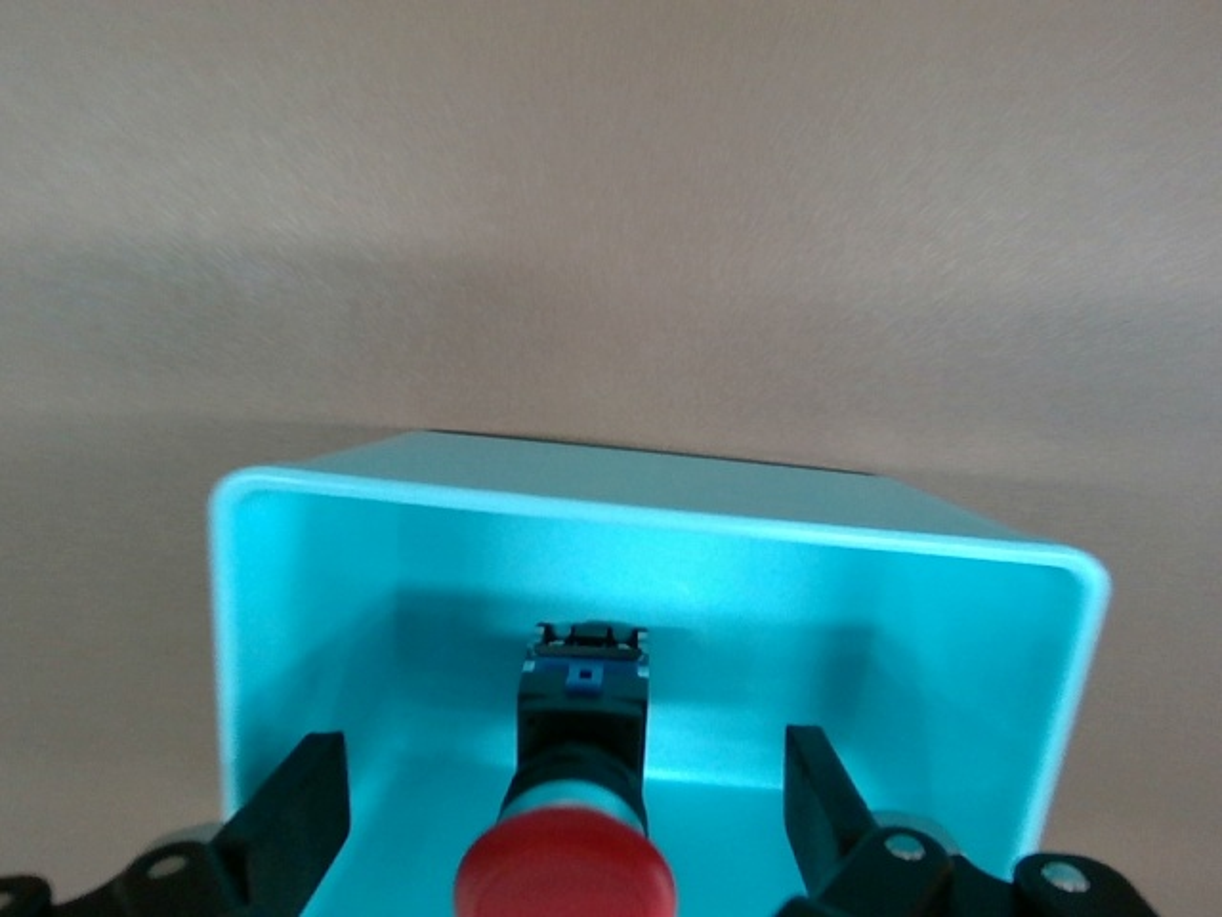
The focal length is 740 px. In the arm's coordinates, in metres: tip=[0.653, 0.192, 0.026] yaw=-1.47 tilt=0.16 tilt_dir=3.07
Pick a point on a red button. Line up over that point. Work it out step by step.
Red button: pixel (568, 870)
Going straight down, the gripper lands at: (581, 667)
Error right in the image ≈ 0.004 m
Error up in the image ≈ 0.008 m (measured in the arm's xy plane; from this camera angle, the point appears below the landing spot)
Image right, in the arm's axes = (cos(yaw), sin(yaw)) = (cos(-1.47), sin(-1.47)) = (0.101, -0.995)
Image up, in the arm's axes = (-sin(yaw), cos(yaw)) = (0.995, 0.101)
Move = error right × image right + error up × image up = 0.004 × (0.101, -0.995) + 0.008 × (0.995, 0.101) = (0.008, -0.003) m
Target = tip + move = (0.653, 0.192) + (0.008, -0.003) = (0.661, 0.189) m
Length of the move = √(0.008² + (-0.003)²) = 0.009 m
Lined up before the move (within 0.02 m)? 0.009 < 0.02, so yes
